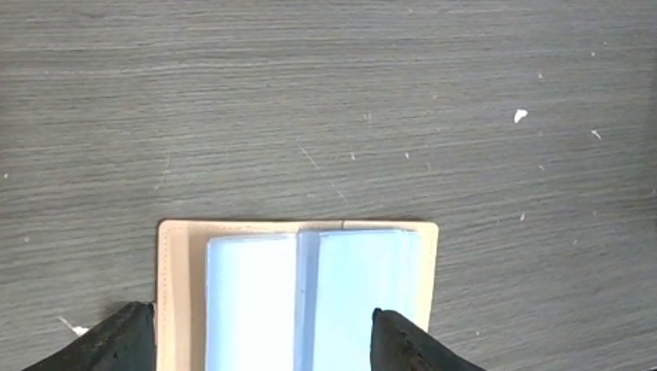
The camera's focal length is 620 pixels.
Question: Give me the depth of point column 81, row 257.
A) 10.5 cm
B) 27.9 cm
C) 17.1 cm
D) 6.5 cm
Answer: B) 27.9 cm

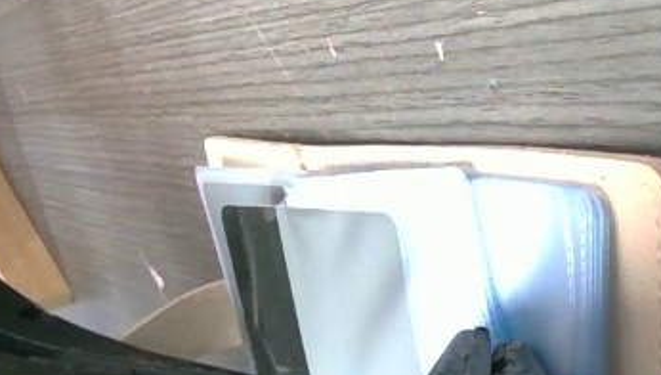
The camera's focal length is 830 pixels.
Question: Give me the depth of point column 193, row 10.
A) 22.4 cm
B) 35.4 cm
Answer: A) 22.4 cm

